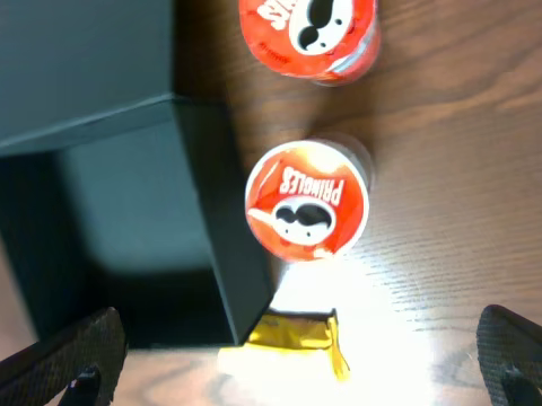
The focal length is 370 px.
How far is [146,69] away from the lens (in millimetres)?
239

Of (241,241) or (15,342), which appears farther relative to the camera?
(15,342)

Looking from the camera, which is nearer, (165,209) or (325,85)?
(325,85)

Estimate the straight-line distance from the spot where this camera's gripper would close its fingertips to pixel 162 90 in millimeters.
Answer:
189

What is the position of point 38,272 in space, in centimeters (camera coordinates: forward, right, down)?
(33.9, -20.6, 6.2)

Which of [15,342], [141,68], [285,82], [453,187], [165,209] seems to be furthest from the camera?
[15,342]

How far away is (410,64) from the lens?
10.17 inches

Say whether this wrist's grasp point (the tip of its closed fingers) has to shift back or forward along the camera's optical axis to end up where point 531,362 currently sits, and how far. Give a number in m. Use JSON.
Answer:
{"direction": "back", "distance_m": 0.024}

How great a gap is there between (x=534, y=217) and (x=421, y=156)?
93 mm

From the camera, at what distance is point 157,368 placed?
40.4cm

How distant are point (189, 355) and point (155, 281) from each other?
0.09 m

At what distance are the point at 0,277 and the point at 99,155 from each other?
0.22 meters

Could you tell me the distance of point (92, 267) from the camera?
1.278 ft

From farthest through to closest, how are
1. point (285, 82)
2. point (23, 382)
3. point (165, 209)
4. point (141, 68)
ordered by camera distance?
point (165, 209) > point (285, 82) > point (141, 68) > point (23, 382)

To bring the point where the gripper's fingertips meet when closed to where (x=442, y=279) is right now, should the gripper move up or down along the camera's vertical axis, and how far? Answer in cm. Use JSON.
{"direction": "down", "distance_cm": 2.7}

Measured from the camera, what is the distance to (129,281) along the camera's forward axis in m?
0.38

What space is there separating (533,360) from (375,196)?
0.22 metres

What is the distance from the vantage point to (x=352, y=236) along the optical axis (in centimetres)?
20.2

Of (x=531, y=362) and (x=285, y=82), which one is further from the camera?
(x=285, y=82)

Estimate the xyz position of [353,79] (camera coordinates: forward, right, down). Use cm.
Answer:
(26.6, 6.2, -9.1)

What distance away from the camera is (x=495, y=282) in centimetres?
27.5

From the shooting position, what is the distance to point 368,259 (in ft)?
0.99

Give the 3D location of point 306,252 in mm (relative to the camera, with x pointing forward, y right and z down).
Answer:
(212, 21, 28)

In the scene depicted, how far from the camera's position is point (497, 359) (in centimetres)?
8.2

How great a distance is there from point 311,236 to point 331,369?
0.16m

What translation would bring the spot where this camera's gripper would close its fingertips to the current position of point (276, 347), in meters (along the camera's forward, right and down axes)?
(0.220, -0.001, 0.090)

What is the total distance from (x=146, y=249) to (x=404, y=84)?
27.8cm
